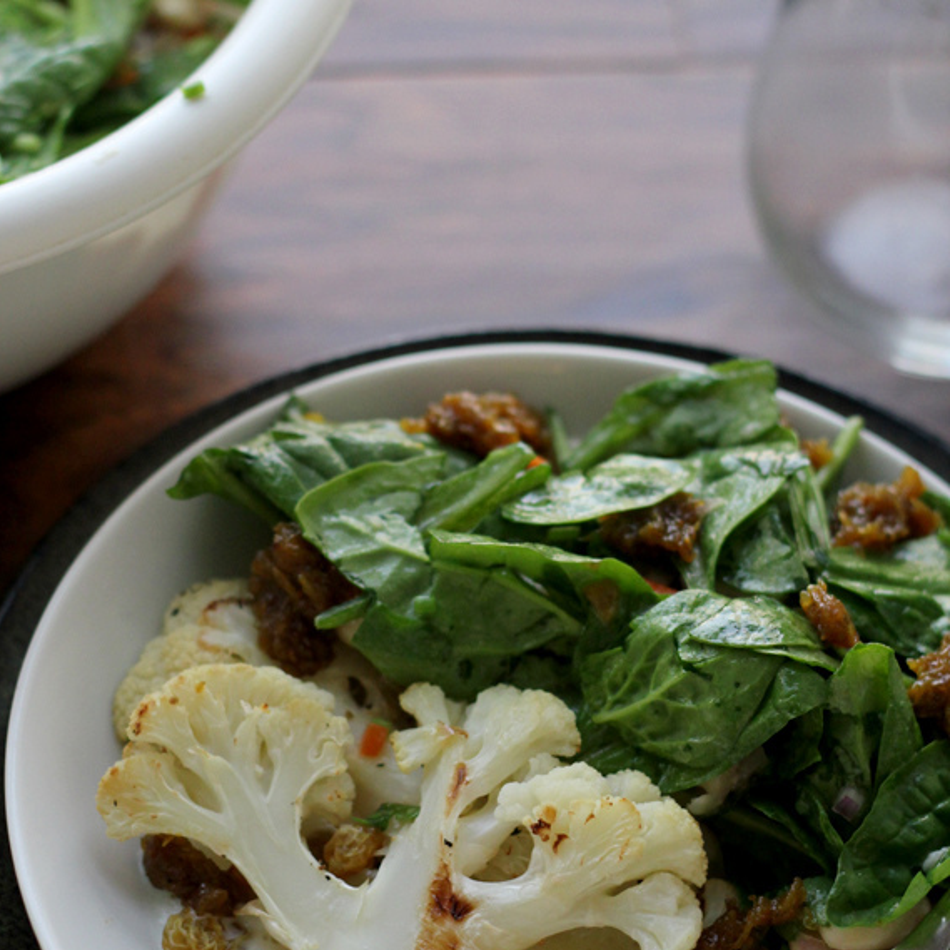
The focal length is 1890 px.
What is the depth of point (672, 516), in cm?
35.6
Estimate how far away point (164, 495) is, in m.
0.38
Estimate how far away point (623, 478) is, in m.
0.36
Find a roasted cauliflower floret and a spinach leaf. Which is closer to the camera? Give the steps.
Roasted cauliflower floret: at (434, 879), depth ≈ 32.4 cm
Spinach leaf: at (299, 459), depth ≈ 36.9 cm
Compare the depths: 32.4 < 36.9
Closer: roasted cauliflower floret
